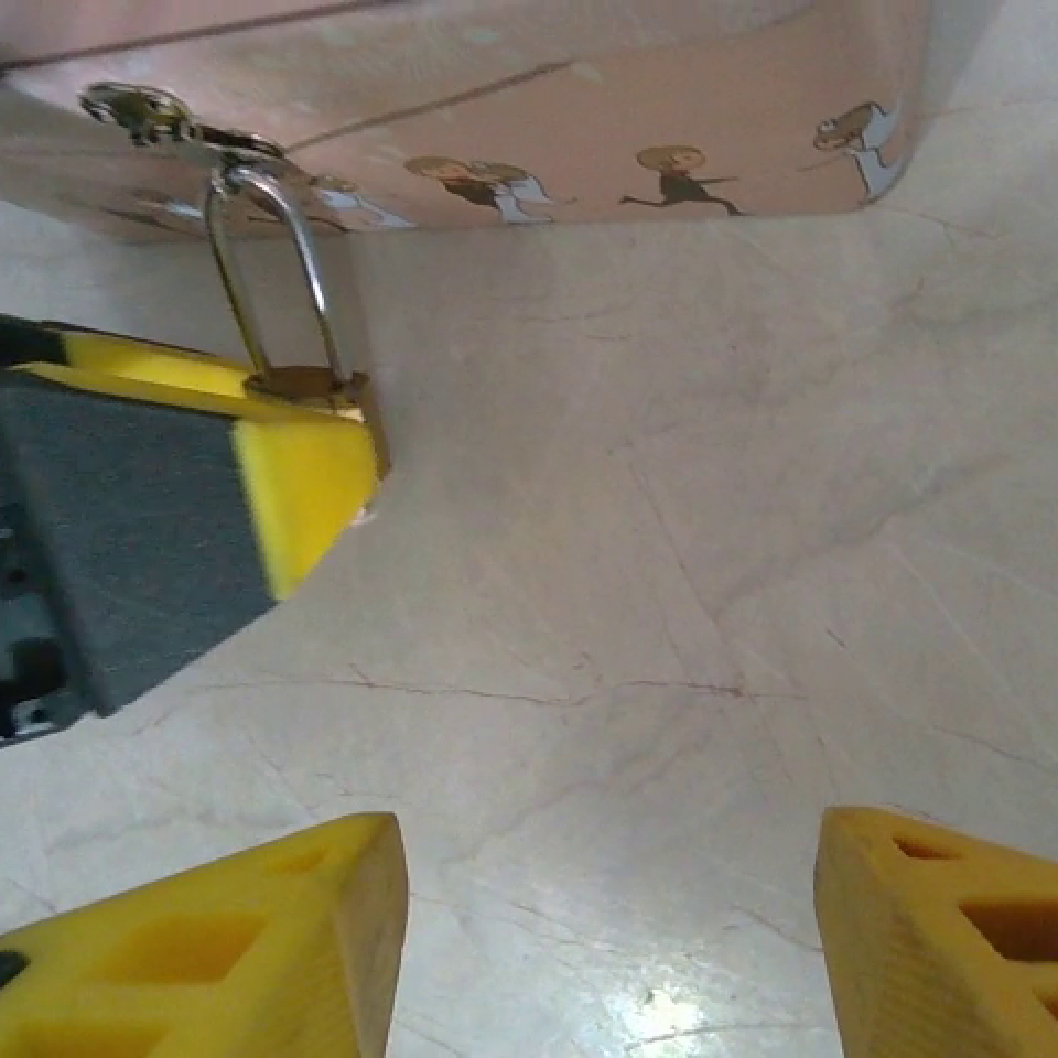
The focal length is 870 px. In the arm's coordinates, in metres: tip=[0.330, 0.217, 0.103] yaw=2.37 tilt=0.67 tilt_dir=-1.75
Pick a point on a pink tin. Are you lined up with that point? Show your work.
Pink tin: at (560, 113)
Where the gripper would land, going straight down: (786, 737)
Offset right in the image ≈ -0.022 m
Offset up in the image ≈ 0.107 m
Image right, in the arm's axes = (cos(yaw), sin(yaw)) = (cos(2.37), sin(2.37)) = (-0.717, 0.697)
Image up, in the arm's axes = (-sin(yaw), cos(yaw)) = (-0.697, -0.717)
Move = offset right * image right + offset up * image up = -0.022 * (-0.717, 0.697) + 0.107 * (-0.697, -0.717) = (-0.059, -0.092) m
New position = tip + move = (0.330, 0.217) + (-0.059, -0.092) = (0.271, 0.125) m
Distance to move = sqrt((-0.059)^2 + (-0.092)^2) = 0.109 m
Lined up (within 0.02 m)? 0.109 >= 0.02, so no
